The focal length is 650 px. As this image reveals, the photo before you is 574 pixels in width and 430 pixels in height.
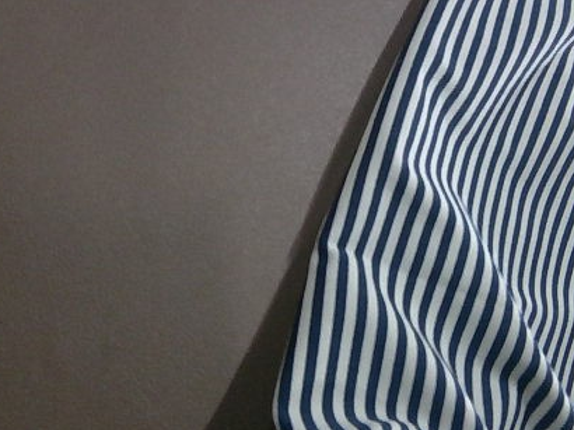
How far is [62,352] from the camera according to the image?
0.156 meters

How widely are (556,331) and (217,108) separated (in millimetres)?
143

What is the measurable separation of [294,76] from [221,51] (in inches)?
0.94

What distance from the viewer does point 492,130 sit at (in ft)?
0.746

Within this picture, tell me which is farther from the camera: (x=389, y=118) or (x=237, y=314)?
(x=389, y=118)

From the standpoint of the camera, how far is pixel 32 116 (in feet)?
0.521

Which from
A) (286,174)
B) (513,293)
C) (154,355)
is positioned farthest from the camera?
(513,293)

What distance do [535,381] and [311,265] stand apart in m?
0.083

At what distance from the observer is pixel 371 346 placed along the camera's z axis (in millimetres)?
184

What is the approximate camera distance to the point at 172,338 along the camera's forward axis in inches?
6.68

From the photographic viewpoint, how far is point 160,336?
0.168 meters

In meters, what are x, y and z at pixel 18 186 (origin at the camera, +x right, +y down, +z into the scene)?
(-0.063, -0.007, 0.155)

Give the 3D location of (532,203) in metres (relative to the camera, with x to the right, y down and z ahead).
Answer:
(0.089, -0.004, 0.234)

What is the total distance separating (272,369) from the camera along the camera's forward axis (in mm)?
182

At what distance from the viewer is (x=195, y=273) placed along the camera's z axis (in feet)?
0.572

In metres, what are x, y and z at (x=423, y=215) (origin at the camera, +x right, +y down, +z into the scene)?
(0.042, 0.000, 0.198)

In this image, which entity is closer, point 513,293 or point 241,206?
point 241,206

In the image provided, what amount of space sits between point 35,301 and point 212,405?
2.06 inches

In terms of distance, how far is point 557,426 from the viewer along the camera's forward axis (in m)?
0.206

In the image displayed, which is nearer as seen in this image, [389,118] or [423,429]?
[423,429]

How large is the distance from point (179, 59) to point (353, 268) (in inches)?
3.00

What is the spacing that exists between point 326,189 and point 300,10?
0.181ft

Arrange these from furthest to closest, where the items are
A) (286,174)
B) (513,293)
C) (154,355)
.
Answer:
1. (513,293)
2. (286,174)
3. (154,355)
